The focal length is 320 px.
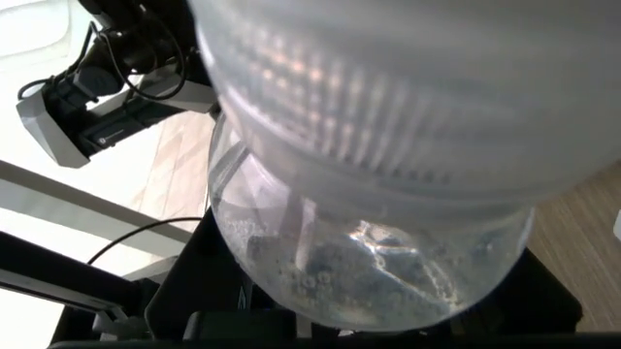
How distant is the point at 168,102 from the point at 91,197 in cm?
121.6

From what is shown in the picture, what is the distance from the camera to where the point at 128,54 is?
42.5 centimetres

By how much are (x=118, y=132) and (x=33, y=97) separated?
117 mm

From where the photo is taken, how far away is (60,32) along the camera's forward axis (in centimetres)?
139.2

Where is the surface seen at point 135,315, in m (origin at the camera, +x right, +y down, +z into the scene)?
(-0.168, 0.139, 0.304)

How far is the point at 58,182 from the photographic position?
1.297 meters

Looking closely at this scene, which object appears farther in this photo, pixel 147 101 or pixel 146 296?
pixel 147 101

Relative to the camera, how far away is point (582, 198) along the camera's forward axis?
29.9 cm

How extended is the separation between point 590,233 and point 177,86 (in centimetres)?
50.4

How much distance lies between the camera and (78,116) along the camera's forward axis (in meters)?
0.499

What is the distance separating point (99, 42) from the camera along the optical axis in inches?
16.73

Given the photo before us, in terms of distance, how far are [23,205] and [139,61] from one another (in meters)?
1.253

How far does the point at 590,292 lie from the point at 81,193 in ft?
5.393

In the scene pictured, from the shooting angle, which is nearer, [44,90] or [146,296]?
[146,296]

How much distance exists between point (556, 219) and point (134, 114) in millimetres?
563

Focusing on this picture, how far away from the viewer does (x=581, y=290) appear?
0.268 m

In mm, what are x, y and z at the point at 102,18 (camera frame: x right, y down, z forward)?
(-264, -196, 403)

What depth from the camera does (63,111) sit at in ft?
1.574

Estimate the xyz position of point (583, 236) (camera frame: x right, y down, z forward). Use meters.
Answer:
(0.248, 0.058, 0.285)

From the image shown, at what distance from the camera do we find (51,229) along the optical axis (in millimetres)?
1269

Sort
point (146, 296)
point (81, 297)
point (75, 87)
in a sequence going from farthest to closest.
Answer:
point (75, 87)
point (146, 296)
point (81, 297)

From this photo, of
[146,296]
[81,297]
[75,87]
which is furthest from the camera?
[75,87]
